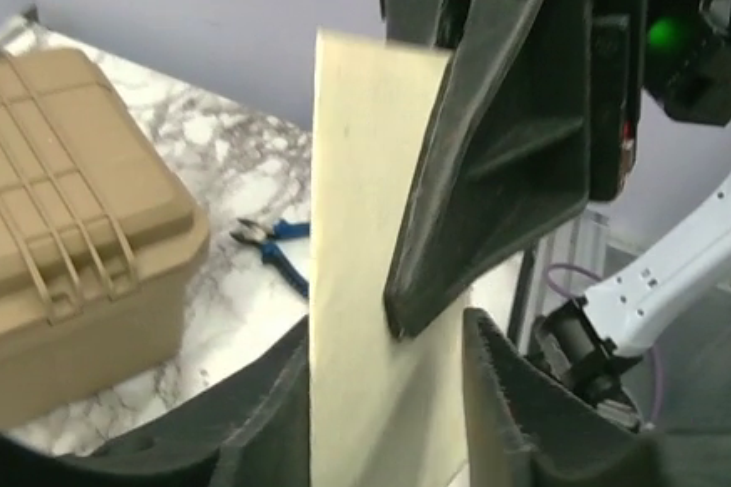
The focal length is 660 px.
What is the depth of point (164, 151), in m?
0.780
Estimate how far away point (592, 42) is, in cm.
17.2
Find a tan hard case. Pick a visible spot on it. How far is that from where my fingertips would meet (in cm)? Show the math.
Where the fingertips would meet: at (399, 322), depth ≈ 14.9 cm
Tan hard case: at (46, 297), depth ≈ 40.5 cm
Ahead = object depth − fingertip depth = 40.5 − 14.9 = 25.6 cm
Right of the fingertips ≈ -23.2 cm
Down from the fingertips ≈ 1.7 cm
Distance = √(ahead² + right² + down²) = √(25.6² + (-23.2)² + 1.7²) = 34.6 cm
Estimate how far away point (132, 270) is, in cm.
43.9
